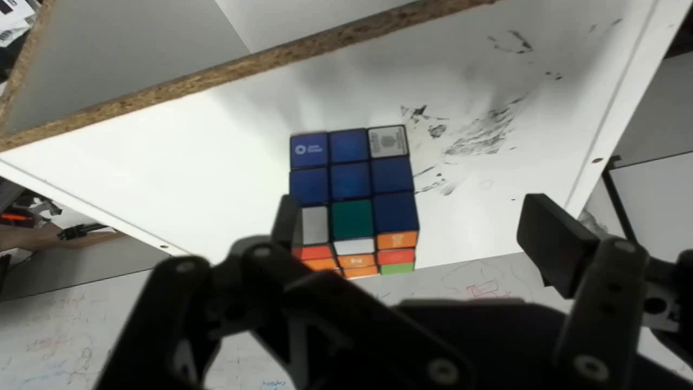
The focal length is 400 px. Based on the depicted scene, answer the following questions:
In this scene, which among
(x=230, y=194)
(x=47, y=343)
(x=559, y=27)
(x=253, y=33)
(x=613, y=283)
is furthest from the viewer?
(x=47, y=343)

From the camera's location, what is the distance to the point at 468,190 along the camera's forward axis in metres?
0.276

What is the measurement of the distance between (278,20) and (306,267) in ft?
1.500

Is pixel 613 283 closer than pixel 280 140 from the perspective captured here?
Yes

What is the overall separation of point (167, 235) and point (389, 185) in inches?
8.31

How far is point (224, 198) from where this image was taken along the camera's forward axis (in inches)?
10.67

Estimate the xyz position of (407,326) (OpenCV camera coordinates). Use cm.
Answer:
(1.1, 2.5, 7.5)

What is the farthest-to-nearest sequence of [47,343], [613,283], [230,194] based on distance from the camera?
[47,343] > [230,194] > [613,283]

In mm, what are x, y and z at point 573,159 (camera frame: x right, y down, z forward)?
(140, -23, 247)

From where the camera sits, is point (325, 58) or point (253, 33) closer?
point (325, 58)

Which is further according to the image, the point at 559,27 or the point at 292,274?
the point at 559,27

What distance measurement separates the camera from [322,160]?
0.203 metres

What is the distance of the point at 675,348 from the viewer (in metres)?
0.110

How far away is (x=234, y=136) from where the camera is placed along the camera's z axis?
0.214 meters

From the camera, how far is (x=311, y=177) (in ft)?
0.653

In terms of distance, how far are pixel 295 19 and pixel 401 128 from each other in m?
0.344

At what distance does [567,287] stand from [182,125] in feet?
0.608

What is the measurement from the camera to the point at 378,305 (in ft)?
0.280

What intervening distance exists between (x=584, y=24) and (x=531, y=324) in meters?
0.134

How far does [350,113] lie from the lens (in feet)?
0.662

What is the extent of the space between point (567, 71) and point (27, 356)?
2.373 meters

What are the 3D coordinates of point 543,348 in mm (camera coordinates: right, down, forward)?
(39, 30, 78)

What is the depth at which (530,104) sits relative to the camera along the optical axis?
201 millimetres
